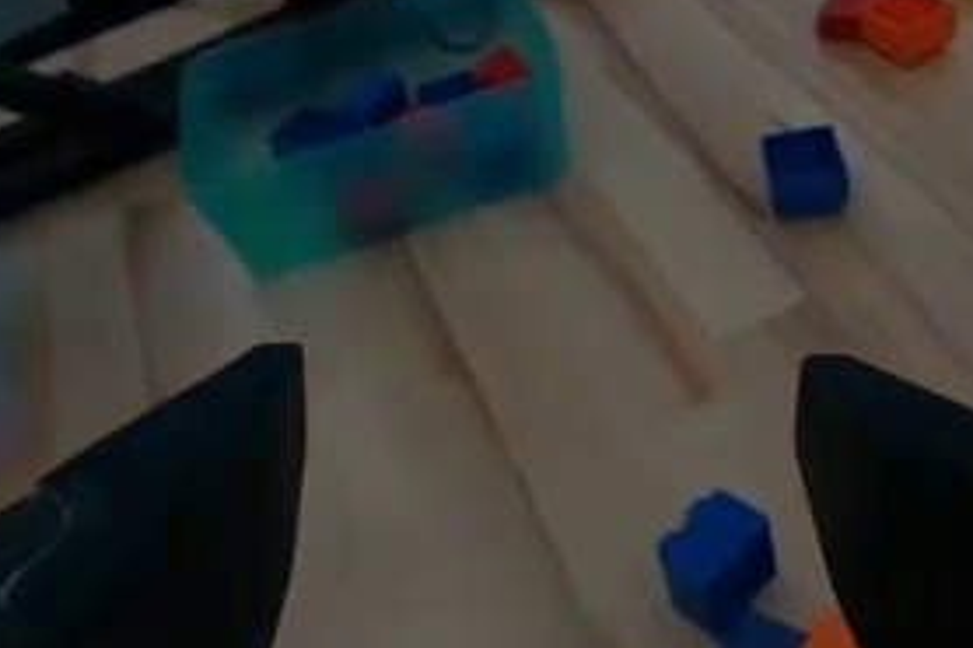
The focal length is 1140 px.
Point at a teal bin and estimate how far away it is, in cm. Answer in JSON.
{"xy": [460, 155], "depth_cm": 53.7}
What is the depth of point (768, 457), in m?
0.406
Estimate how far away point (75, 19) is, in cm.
100.0
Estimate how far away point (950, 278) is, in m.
0.445
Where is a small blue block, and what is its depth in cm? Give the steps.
Location: (715, 555)
Edge pixels: (675, 607), (760, 513)
Span in the image = sqrt((760 - 675)^2 + (607 - 513)^2) = 127 px
Actual span ≈ 4.0 cm
Distance from the camera = focal length * actual span / span in the image = 1140 * 4.0 / 127 = 35.9 cm
